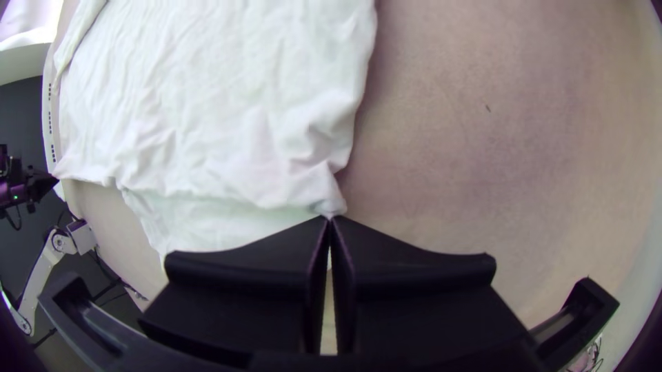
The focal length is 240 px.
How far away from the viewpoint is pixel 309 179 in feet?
0.353

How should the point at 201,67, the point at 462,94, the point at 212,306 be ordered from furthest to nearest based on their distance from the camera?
the point at 201,67 → the point at 462,94 → the point at 212,306

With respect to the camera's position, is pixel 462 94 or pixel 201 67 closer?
pixel 462 94

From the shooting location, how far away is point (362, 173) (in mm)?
117

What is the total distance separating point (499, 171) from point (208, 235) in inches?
6.97

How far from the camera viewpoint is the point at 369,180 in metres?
0.117

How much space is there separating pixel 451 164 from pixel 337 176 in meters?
0.058

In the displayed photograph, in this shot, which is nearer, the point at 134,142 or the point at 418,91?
the point at 418,91

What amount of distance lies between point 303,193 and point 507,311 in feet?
0.308

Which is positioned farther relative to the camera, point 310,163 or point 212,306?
point 310,163

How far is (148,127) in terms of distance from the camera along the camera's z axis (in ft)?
0.424

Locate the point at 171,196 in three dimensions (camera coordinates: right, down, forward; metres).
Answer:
(-0.110, 0.027, 0.134)

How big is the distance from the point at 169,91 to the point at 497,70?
19.2cm

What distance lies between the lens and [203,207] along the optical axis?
0.132 metres

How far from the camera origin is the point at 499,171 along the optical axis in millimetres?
99

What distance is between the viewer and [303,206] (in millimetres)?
111

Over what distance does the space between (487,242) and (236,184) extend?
5.74 inches

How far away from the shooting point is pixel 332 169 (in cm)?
11.0

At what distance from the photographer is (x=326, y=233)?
0.083 meters

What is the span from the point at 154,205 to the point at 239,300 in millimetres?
161

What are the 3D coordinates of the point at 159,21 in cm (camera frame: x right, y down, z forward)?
(-13.0, -10.3, 12.1)

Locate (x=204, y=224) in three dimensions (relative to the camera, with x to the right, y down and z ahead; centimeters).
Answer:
(-8.3, 4.4, 13.5)

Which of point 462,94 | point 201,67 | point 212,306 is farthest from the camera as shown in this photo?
point 201,67
